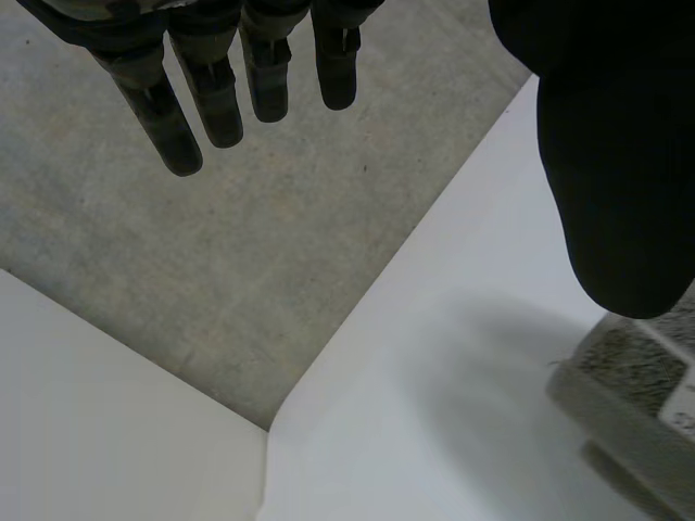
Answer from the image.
Query: Is the distance from the camera to the surface at [453, 112] smaller than the distance from the camera to the surface at [642, 369]? True or false?
Result: false
Query: depth of the surface at [475, 453]
Use millimetres.
Result: about 216 mm
Query: the depth at the surface at [258, 323]? Use millimetres.
Result: about 558 mm
